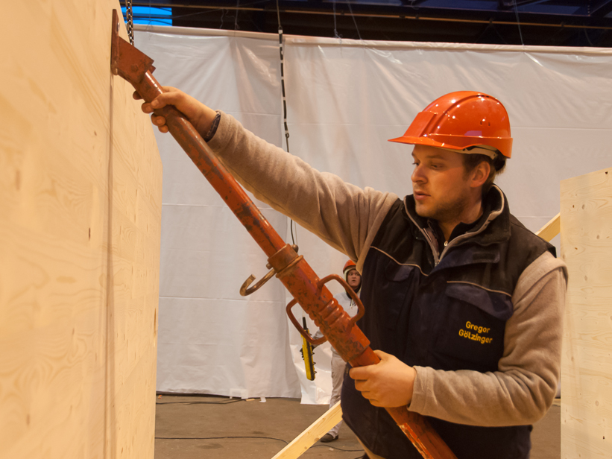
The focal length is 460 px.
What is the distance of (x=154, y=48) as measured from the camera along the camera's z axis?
4141mm

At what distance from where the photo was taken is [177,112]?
0.97 m

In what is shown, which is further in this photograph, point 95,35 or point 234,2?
point 234,2

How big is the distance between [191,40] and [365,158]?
1916 mm

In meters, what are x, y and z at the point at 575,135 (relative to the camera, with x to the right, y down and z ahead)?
(2.52, -0.88, 4.39)

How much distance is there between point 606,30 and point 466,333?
548 cm

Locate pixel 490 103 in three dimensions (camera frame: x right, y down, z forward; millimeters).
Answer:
(565, -388, 1434)

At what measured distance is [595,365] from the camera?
206 cm

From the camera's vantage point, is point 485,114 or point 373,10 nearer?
point 485,114

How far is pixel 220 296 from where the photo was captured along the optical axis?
4184 millimetres

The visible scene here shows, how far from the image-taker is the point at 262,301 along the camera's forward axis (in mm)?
4212

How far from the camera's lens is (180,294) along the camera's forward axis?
414cm

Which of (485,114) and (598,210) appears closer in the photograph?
(485,114)

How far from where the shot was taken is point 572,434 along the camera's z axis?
2180 millimetres

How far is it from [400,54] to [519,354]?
372 cm

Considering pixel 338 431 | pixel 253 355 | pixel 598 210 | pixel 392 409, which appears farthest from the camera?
pixel 253 355

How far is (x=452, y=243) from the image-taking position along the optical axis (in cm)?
129

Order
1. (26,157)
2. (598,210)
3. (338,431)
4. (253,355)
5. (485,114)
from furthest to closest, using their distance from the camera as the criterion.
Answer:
1. (253,355)
2. (338,431)
3. (598,210)
4. (485,114)
5. (26,157)

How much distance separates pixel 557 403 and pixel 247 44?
4.36 m

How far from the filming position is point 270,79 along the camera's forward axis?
4.26 meters

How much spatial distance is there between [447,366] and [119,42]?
3.55 feet

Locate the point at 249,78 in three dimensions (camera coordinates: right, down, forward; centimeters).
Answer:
(-52, -139, 425)

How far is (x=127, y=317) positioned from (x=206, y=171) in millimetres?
393
